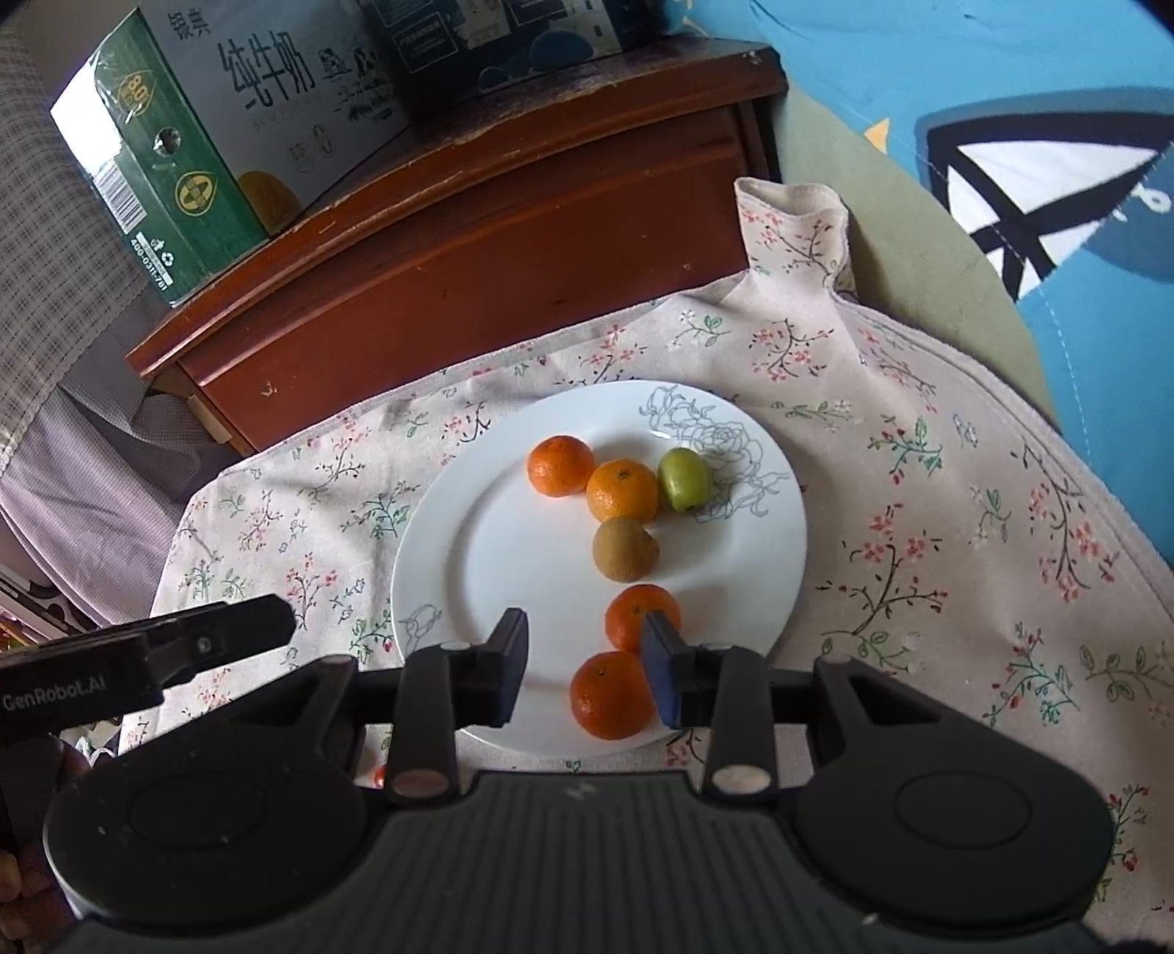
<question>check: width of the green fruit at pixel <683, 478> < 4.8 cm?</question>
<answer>yep</answer>
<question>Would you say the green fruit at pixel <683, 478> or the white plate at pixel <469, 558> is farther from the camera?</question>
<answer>the white plate</answer>
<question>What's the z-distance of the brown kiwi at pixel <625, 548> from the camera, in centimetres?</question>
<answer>~23 cm</answer>
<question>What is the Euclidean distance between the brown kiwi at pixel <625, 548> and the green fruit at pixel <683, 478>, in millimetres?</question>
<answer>~43 mm</answer>
